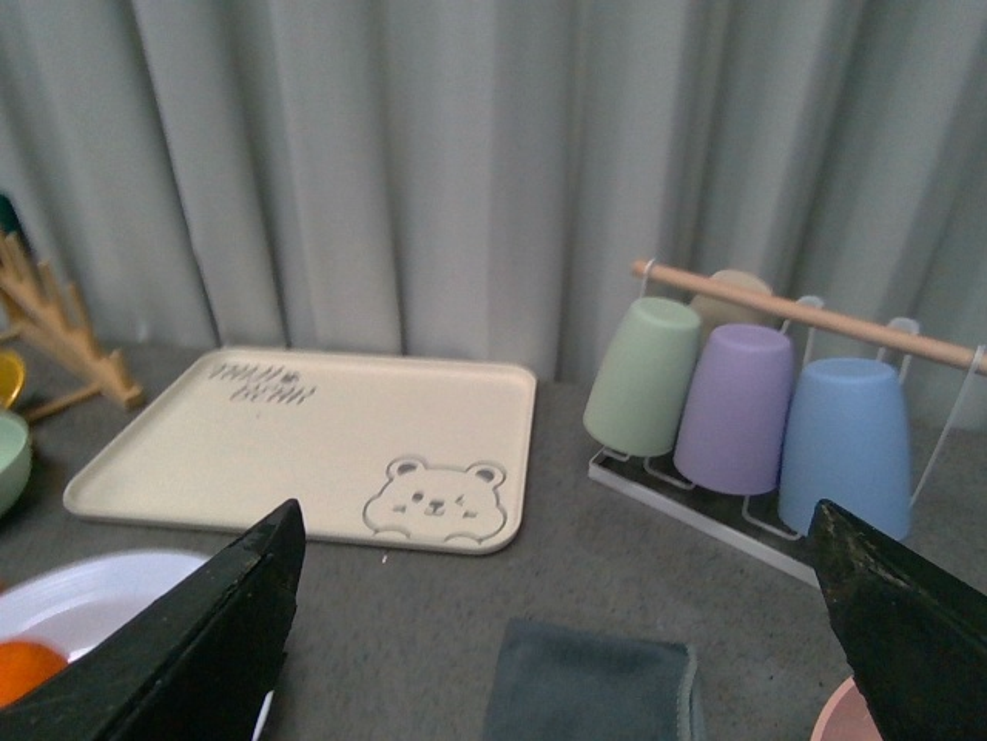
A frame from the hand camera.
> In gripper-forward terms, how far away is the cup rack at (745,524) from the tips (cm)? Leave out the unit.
27.0
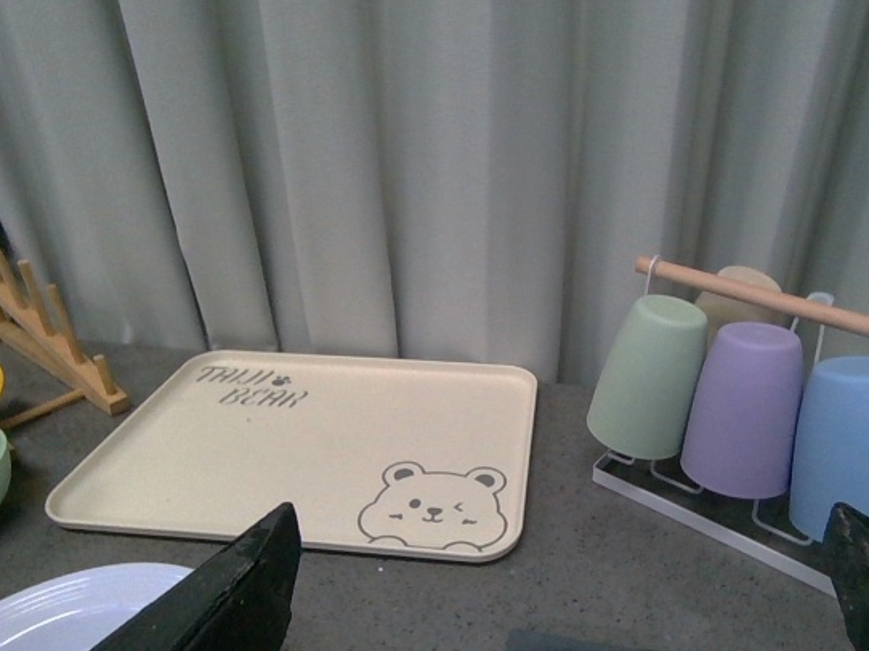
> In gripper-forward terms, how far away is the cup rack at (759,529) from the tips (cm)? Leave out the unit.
28.1
